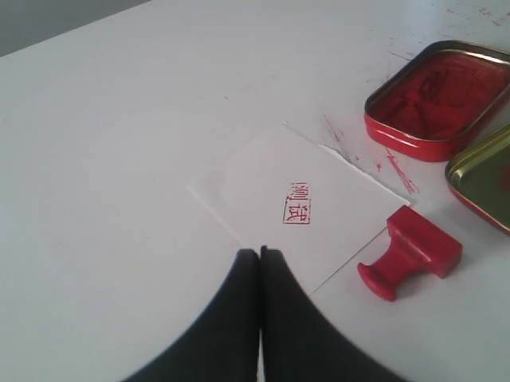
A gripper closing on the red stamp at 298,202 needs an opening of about 0.7 inches.
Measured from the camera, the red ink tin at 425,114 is 12.4 inches away.
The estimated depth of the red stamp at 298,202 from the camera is 11.4 inches.
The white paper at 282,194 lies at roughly 11.7 inches from the camera.
